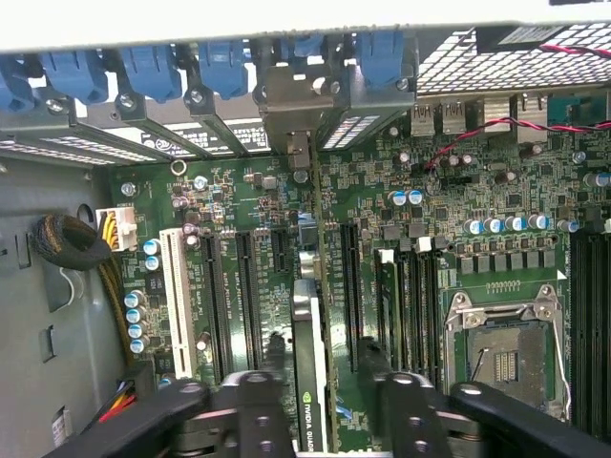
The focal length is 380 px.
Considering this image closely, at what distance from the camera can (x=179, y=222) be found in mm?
221

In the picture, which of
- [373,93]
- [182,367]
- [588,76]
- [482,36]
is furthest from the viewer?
[182,367]

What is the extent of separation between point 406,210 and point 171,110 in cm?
15.2

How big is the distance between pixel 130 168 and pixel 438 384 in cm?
22.9

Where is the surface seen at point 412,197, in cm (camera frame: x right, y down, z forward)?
(6.4, -2.1, 22.2)

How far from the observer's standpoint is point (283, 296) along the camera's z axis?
0.23 metres

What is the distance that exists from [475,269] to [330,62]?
17.0 cm

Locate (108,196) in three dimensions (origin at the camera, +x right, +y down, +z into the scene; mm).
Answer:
(-116, -22, 221)

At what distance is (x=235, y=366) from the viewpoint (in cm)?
22.9

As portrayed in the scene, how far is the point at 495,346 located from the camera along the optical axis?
0.23 meters

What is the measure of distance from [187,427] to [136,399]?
0.14 m

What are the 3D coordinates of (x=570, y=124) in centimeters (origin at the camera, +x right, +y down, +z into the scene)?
(16.1, -6.6, 22.5)

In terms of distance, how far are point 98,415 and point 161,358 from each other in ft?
0.15

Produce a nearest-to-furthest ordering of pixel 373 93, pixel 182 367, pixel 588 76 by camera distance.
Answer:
pixel 373 93, pixel 588 76, pixel 182 367

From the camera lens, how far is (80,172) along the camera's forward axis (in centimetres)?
20.1

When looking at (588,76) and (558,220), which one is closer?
(588,76)

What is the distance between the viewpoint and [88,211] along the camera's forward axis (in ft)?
0.67

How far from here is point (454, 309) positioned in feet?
0.76

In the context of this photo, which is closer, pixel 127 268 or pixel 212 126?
pixel 212 126

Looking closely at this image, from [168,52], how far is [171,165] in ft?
0.42

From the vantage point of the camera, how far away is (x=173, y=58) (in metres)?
0.10

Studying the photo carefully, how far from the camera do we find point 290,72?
0.11 metres

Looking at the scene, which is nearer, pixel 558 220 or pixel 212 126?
pixel 212 126
